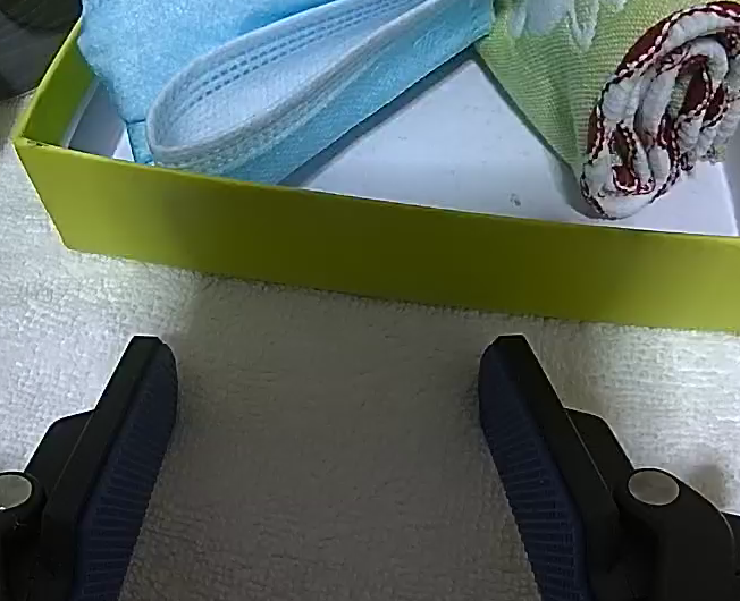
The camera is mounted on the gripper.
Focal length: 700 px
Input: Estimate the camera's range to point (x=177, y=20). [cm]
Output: That's 11.1 centimeters.
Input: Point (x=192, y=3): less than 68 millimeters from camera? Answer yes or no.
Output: No
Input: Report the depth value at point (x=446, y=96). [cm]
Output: 16.2 centimeters or so.
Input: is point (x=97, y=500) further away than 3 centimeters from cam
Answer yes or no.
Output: Yes
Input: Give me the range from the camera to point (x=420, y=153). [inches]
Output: Its depth is about 6.0 inches.
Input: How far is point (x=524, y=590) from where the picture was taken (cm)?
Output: Estimated at 11.0 centimeters.
